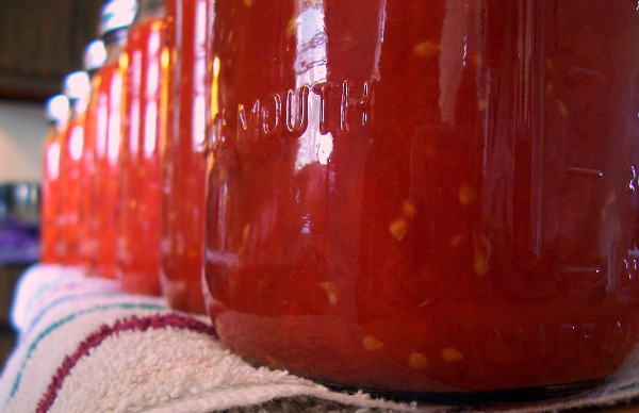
1. Find the distance between the jar of tomato sauce seen at (89,154) and the surface at (376,219). Round it.
17 inches
2. How far is it from the surface at (428,85) over to the glass canning jar seen at (72,168)? Round it.
21 inches
3. What is the distance between the camera and the glass canning jar seen at (72,168)? Round it.
31 inches
4. How far is the jar of tomato sauce seen at (89,154) from me, looking through this camera? Round it.
27 inches
5. What's the distance from my viewpoint to the surface at (428,85)? Round it.
12 inches
6. Checking: how far is the surface at (558,104) from my camera right now? Round it.
12 inches
7. I'd like the distance from the camera to the surface at (414,14). Round it.
12 inches
8. How far does the camera sit from the surface at (376,219)? Round it.
12 inches
